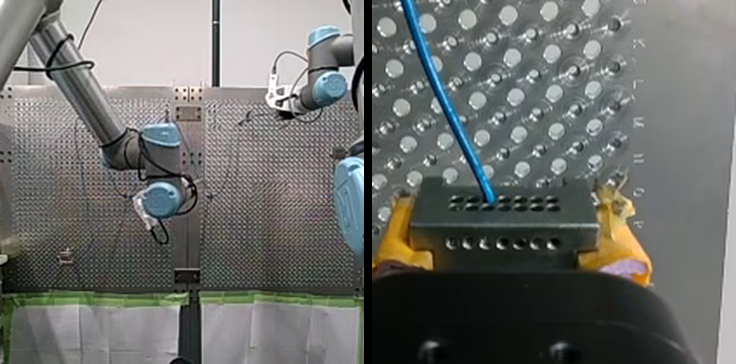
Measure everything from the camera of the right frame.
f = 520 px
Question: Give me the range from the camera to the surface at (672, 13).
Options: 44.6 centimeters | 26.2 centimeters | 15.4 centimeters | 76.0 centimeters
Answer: 26.2 centimeters

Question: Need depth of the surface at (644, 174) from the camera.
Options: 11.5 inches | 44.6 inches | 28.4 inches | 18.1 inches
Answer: 11.5 inches

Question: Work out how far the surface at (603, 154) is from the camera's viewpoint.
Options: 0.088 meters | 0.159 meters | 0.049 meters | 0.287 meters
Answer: 0.287 meters

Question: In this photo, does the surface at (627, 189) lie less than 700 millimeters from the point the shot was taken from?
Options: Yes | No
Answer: Yes

